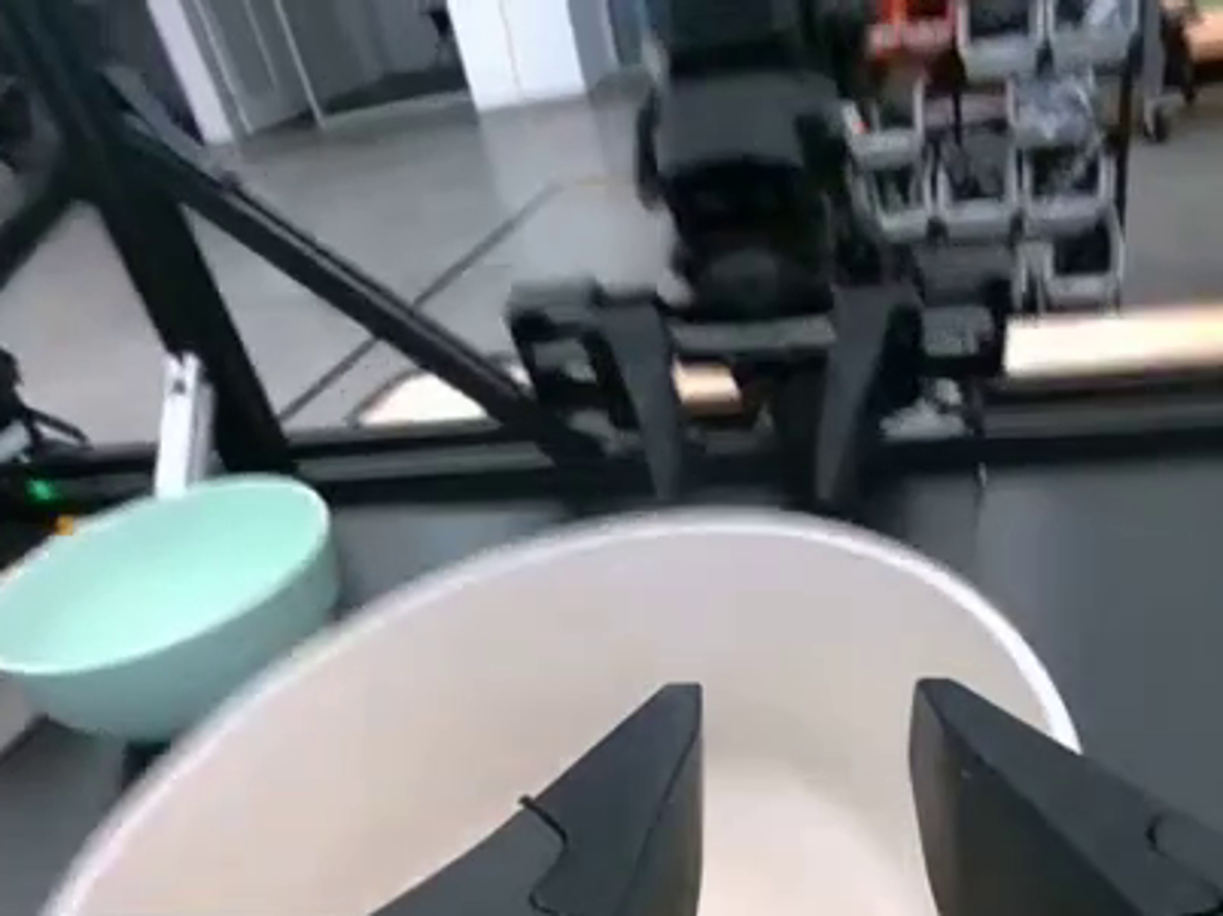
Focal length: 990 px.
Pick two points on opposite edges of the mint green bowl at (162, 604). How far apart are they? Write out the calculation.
True size ~ 14.3 cm
Edges: (32, 701), (308, 490)
Apparent size = sqrt((308 - 32)**2 + (701 - 490)**2) = 347 px
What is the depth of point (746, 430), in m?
0.552
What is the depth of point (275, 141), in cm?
530.1
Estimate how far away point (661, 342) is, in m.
0.344
